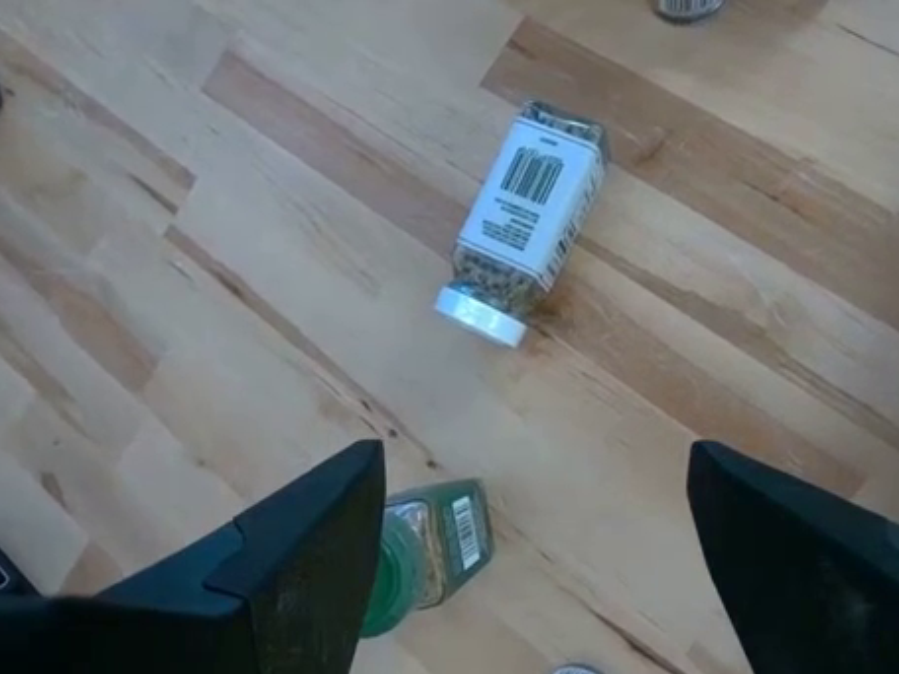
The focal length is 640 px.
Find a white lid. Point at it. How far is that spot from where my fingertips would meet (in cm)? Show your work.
Where the fingertips would meet: at (542, 465), depth ≈ 10.9 cm
White lid: at (489, 322), depth ≈ 28.7 cm
Ahead = object depth - fingertip depth = 28.7 - 10.9 = 17.8 cm
Right of the fingertips ≈ -0.6 cm
Down from the fingertips ≈ -3.4 cm
Straight-line distance = √(ahead² + right² + down²) = √(17.8² + (-0.6)² + (-3.4)²) = 18.1 cm
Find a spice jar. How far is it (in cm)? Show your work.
Pixel: (545, 176)
Edges: (471, 327), (576, 117)
Size in pixels = √((576 - 471)² + (327 - 117)²) = 235 px
Physical size ≈ 10.5 cm
Distance = focal length × physical size / size in pixels = 640 × 10.5 / 235 = 28.6 cm
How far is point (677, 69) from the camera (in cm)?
31.3
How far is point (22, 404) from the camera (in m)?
0.413
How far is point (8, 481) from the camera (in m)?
0.412
